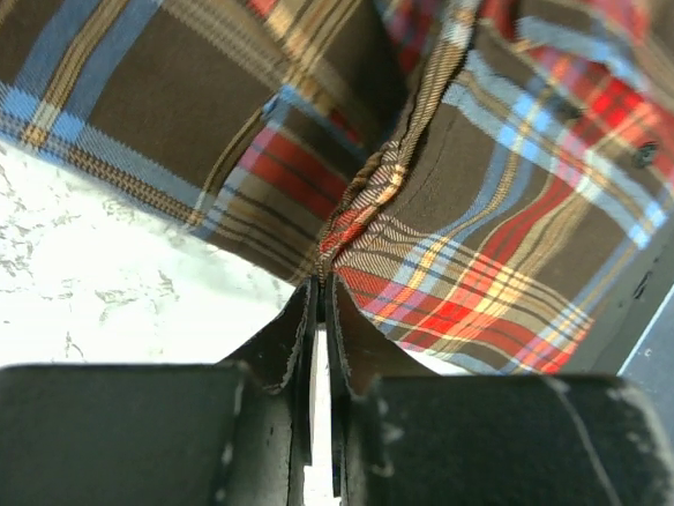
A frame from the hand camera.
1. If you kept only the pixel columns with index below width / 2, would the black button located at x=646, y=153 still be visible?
no
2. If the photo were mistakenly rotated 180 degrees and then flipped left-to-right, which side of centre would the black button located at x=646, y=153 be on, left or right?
right
